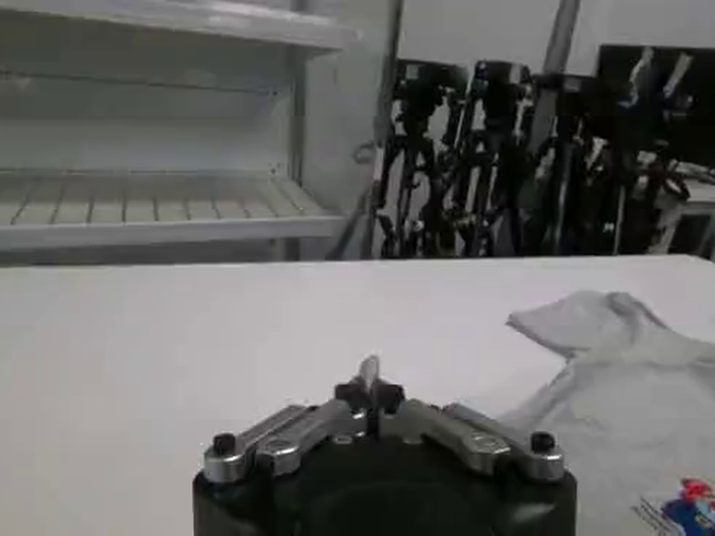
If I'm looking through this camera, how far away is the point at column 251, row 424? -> about 34.0 cm
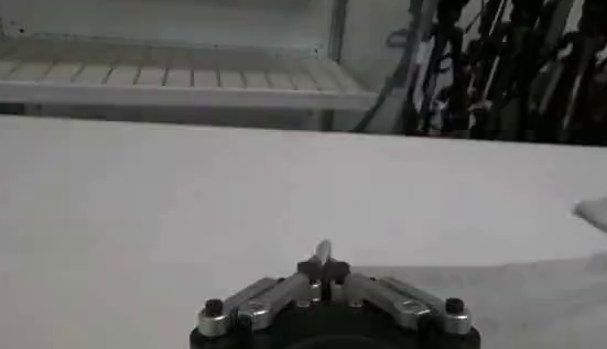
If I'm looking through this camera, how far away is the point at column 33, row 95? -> about 68.1 cm
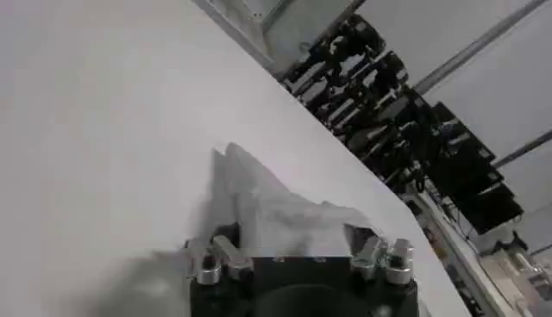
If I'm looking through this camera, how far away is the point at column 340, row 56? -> about 112.9 cm
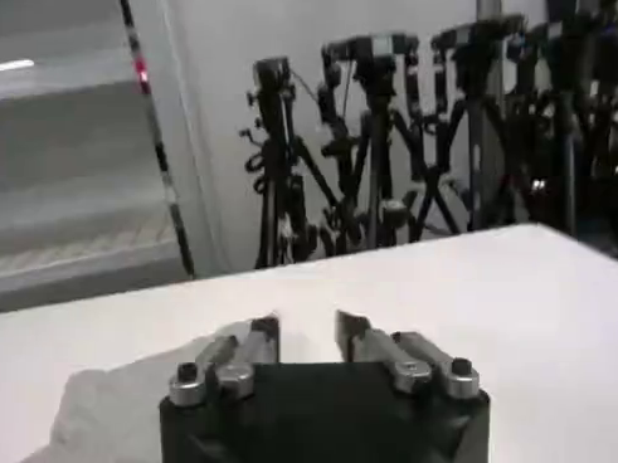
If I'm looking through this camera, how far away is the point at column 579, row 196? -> about 110.6 cm
